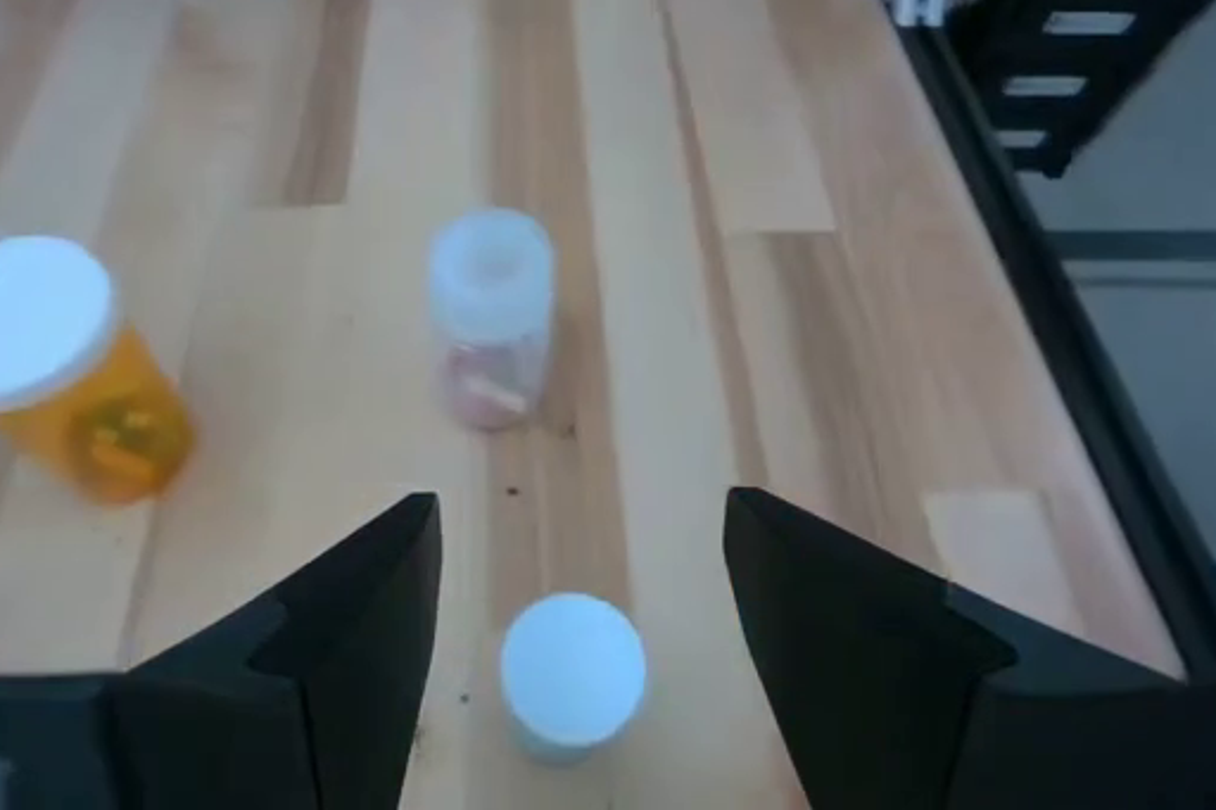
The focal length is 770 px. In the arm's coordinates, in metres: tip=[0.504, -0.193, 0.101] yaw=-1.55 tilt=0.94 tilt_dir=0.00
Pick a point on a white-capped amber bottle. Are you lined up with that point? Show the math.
White-capped amber bottle: at (98, 419)
Going straight down, the gripper lands at: (557, 612)
Gap right in the picture ≈ -0.108 m
Gap up in the picture ≈ 0.052 m
Picture right, in the arm's axes = (cos(yaw), sin(yaw)) = (cos(-1.55), sin(-1.55)) = (0.021, -1.000)
Picture up, in the arm's axes = (-sin(yaw), cos(yaw)) = (1.000, 0.021)
Move = gap right · picture right + gap up · picture up = -0.108 · (0.021, -1.000) + 0.052 · (1.000, 0.021) = (0.050, 0.109) m
Goal = tip + move = (0.504, -0.193) + (0.050, 0.109) = (0.554, -0.084) m
Distance to move = √(0.050² + 0.109²) = 0.120 m
Lined up (within 0.02 m)? 0.120 ≥ 0.02, so no
